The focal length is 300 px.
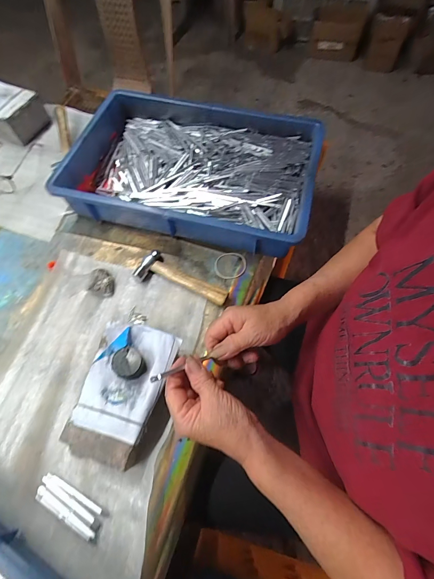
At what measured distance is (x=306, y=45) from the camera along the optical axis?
1.417m

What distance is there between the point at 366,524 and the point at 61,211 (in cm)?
62.2

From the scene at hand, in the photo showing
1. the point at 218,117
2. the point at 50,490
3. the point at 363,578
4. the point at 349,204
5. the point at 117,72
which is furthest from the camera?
the point at 117,72

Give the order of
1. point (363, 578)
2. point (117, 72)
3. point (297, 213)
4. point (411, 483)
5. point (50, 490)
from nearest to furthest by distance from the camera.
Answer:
point (411, 483), point (363, 578), point (50, 490), point (297, 213), point (117, 72)

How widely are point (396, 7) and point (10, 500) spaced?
1955mm

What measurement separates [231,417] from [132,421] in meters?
0.142

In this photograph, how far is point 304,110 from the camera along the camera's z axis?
133.8 cm

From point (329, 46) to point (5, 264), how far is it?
1590mm

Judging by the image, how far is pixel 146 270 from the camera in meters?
0.502

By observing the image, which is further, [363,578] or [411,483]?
[363,578]

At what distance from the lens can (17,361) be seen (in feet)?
1.418

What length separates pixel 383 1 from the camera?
4.128 feet

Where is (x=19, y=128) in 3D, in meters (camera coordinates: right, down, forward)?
(-0.401, -0.327, 0.620)

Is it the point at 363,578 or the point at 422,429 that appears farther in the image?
the point at 363,578

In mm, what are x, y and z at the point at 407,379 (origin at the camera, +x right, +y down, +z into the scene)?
(150, 71, 240)

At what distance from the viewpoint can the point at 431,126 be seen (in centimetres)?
122.6

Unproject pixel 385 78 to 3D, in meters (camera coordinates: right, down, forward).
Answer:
(0.727, -0.914, 1.318)

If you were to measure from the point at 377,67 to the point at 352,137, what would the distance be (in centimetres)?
39.3

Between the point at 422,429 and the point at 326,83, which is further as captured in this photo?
the point at 326,83

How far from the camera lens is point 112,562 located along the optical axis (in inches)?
13.08

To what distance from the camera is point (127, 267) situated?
0.515 m

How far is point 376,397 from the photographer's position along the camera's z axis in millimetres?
260

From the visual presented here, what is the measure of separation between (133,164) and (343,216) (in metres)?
0.825
